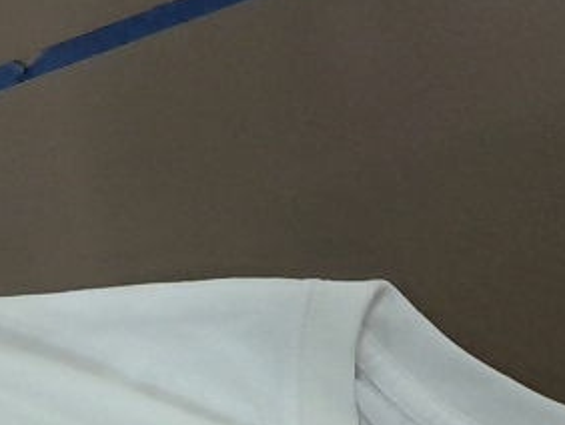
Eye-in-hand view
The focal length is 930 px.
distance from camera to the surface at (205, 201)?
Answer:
33.9 cm
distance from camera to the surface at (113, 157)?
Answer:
35.2 cm
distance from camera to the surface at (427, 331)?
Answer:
30.7 cm
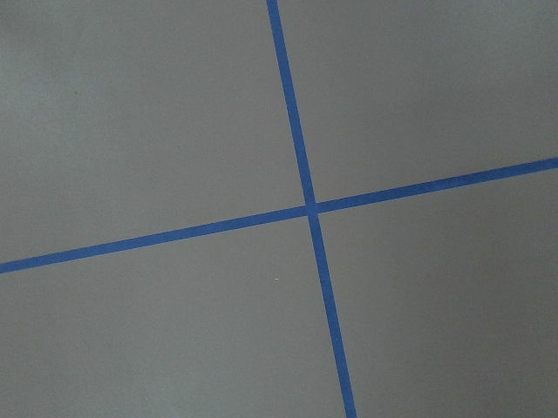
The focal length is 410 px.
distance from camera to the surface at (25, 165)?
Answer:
40.7 cm
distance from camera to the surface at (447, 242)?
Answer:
37.9 cm
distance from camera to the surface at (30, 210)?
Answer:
40.6 cm
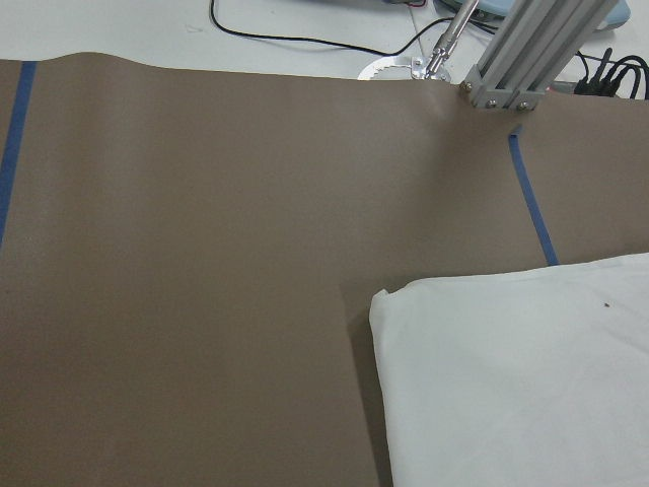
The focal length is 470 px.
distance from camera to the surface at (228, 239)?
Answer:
32.7 cm
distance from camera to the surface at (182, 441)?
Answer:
26.6 cm
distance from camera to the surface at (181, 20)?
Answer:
55.9 cm
